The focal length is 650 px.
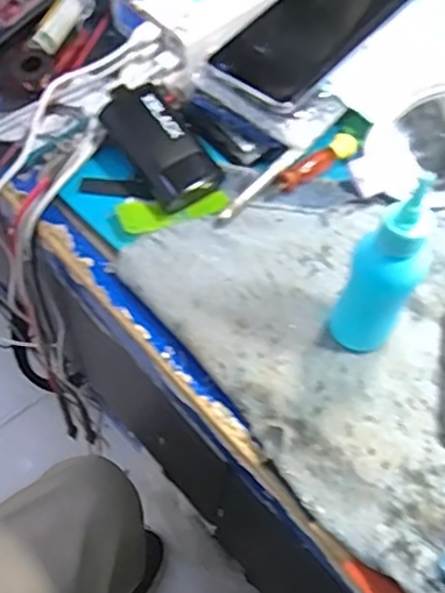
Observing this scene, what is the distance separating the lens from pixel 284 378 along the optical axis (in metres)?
0.37

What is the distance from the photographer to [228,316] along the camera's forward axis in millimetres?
393

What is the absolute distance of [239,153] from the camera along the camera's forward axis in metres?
0.46

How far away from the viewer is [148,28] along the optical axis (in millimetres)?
491

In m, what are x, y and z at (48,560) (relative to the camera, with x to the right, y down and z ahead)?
(-0.145, 0.221, 0.514)

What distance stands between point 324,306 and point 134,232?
0.13 meters

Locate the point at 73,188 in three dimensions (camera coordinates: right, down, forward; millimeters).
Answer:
(-101, -73, 444)

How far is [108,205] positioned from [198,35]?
14.4 cm

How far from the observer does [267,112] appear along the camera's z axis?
0.44 m

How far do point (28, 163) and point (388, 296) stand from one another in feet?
0.89

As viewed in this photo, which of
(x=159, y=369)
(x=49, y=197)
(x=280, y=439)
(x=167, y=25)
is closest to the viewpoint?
(x=280, y=439)

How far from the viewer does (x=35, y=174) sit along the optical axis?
1.536 ft

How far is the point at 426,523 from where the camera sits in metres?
0.33

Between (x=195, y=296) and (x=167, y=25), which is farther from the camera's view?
(x=167, y=25)

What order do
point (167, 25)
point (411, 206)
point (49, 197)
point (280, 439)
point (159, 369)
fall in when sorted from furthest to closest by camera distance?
point (167, 25)
point (49, 197)
point (159, 369)
point (280, 439)
point (411, 206)

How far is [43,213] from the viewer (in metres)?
0.44

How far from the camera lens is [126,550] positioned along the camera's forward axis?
568mm

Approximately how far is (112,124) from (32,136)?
62 mm

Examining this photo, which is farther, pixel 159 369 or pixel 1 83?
pixel 1 83

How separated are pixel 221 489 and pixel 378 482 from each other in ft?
0.72

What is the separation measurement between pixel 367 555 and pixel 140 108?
12.16 inches

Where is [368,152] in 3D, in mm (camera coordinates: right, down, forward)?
(92, -91, 450)

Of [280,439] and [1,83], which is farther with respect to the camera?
[1,83]
